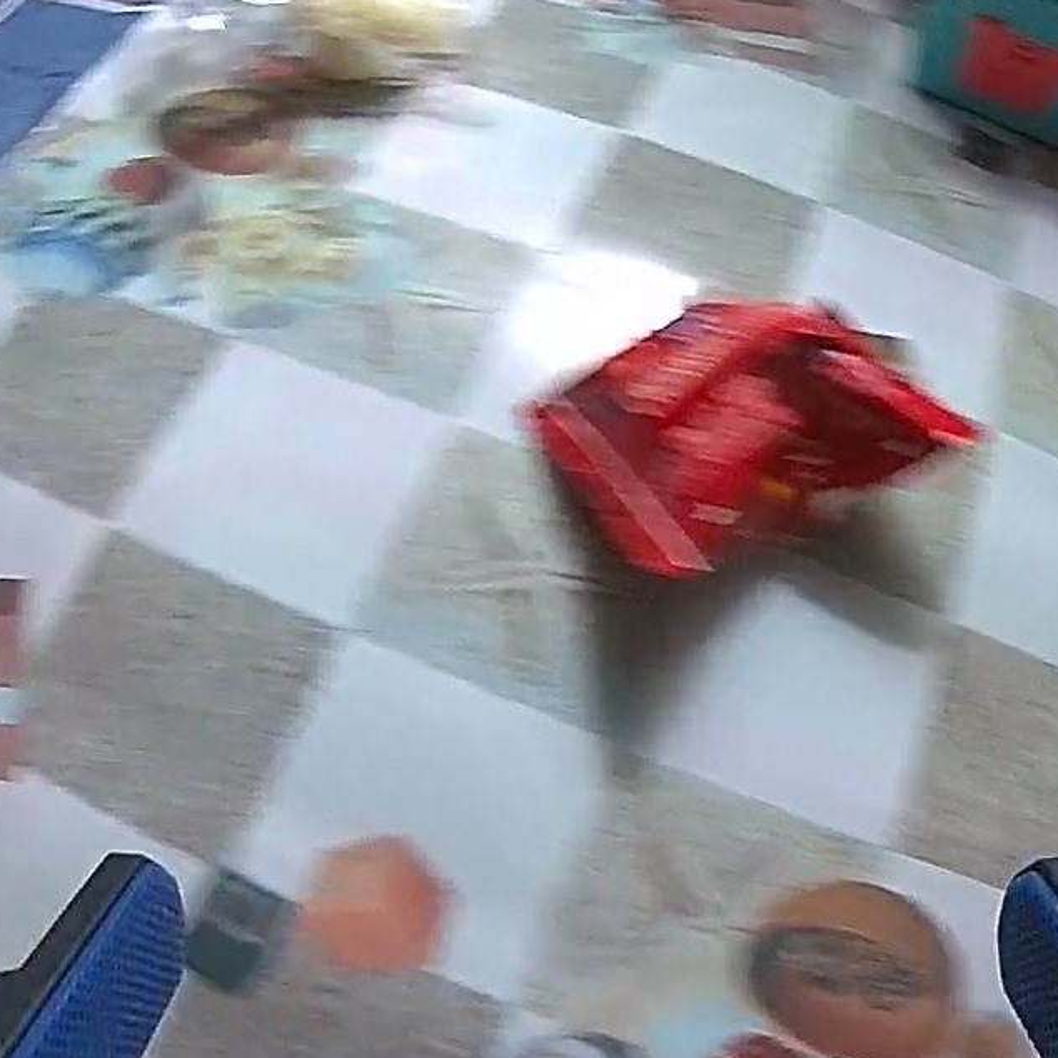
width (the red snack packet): 58 millimeters.
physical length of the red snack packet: 81 millimeters.
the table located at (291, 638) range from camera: 223 millimeters.
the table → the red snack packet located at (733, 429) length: 107 millimeters.
